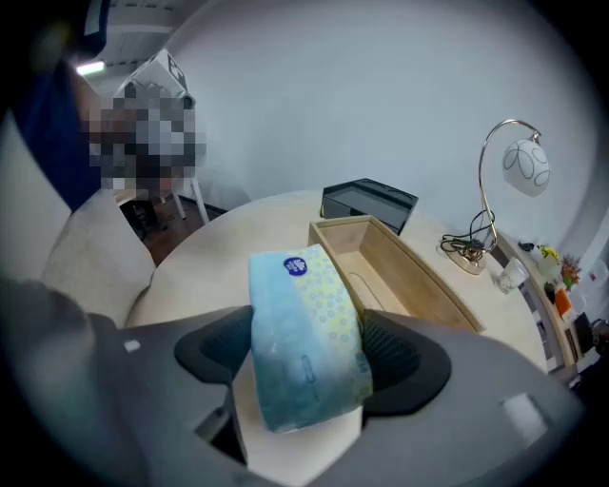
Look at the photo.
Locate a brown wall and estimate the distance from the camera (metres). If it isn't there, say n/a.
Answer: n/a
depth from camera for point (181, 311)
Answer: 0.164 metres.
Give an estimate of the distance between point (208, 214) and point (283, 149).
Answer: 1.345 metres.
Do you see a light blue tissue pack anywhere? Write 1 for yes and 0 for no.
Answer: 1
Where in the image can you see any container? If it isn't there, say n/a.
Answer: (342, 224)
